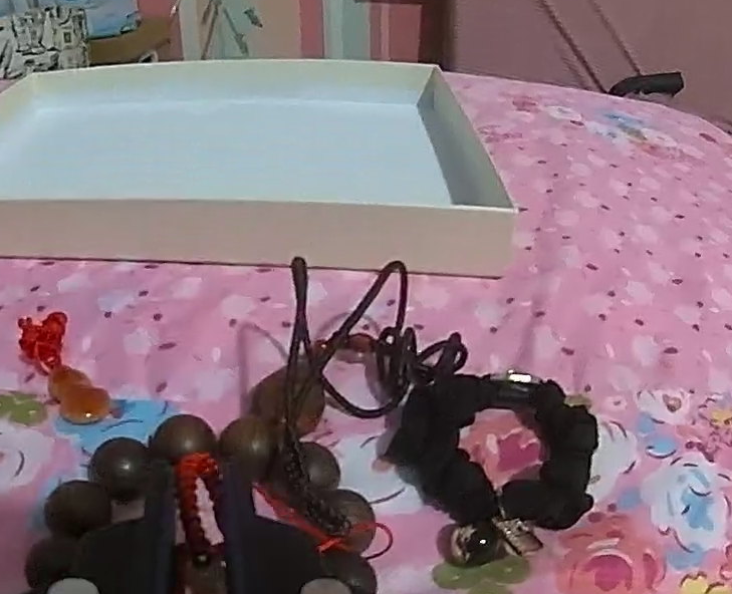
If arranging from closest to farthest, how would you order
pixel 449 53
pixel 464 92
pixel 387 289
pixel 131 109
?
pixel 387 289 → pixel 131 109 → pixel 464 92 → pixel 449 53

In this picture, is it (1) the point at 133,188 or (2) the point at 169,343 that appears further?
(1) the point at 133,188

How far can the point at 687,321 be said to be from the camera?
25.8 centimetres

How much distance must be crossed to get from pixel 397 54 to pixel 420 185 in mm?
916

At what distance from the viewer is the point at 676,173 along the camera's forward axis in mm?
392

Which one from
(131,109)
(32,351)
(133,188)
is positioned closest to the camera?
(32,351)

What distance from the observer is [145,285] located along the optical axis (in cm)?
25.5

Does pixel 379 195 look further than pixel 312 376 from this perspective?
Yes

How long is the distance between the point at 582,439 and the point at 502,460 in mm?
27

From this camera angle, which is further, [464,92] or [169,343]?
[464,92]

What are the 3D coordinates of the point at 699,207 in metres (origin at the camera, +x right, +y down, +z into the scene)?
(0.216, -0.056, 0.351)

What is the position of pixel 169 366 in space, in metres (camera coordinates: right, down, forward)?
(-0.070, 0.025, 0.213)

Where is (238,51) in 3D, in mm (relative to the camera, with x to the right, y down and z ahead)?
(-229, -483, 1134)

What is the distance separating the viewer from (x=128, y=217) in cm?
25.3

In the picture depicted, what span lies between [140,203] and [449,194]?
0.563ft

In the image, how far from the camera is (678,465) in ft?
0.625

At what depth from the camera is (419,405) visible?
0.629 feet

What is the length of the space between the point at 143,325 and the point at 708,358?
0.781 feet

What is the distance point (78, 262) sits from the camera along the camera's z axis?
10.50 inches

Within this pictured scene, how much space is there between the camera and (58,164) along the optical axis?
35.7 centimetres

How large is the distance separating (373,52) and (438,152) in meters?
0.864

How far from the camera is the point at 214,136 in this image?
395 mm

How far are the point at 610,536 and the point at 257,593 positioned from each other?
13.1cm
